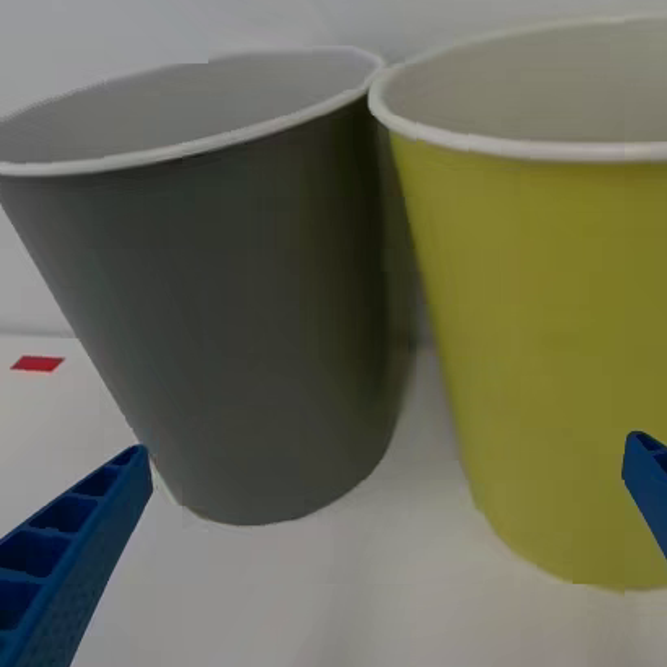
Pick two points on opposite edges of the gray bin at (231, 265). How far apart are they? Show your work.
Actual span: about 27.9 cm
Edge pixels: (183, 68), (225, 521)
Span in the image = sqrt((225 - 183)^2 + (521 - 68)^2) = 455 px
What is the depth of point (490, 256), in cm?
22.1
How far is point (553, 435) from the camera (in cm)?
25.5
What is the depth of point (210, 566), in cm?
34.7
